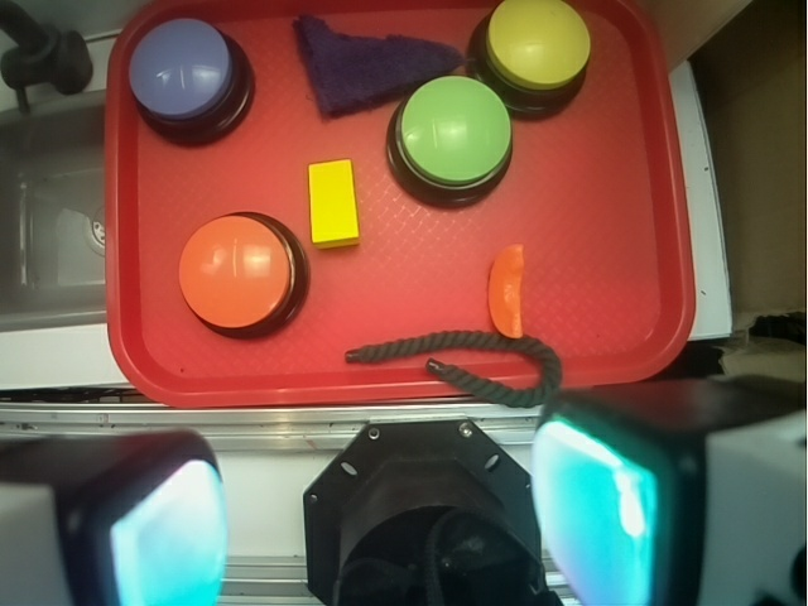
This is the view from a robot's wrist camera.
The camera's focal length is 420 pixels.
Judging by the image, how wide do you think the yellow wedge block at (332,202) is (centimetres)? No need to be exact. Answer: 3
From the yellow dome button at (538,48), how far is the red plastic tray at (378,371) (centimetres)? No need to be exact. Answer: 23
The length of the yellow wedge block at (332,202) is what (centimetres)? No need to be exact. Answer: 6
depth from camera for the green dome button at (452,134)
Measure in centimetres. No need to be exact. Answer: 25
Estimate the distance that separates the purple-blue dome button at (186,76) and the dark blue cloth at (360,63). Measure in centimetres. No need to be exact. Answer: 12
